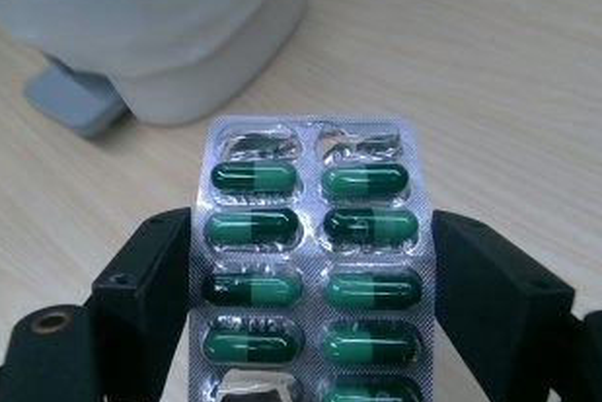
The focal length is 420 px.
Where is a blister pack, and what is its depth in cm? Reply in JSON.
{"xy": [312, 278], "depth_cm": 8.5}
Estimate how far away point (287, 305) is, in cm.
8.2
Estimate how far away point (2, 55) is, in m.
0.34
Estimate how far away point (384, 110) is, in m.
0.26
